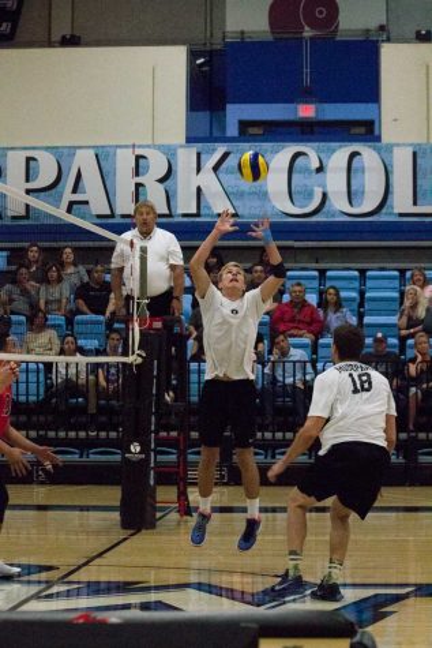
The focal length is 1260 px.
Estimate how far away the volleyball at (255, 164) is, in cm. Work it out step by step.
Opposite edges: (253, 150), (253, 182)
Actual size: about 29.6 cm
Apparent size = 182 - 150 = 32 px
Depth = focal length * actual size / apparent size = 1260 * 29.6 / 32 = 1165.5 cm
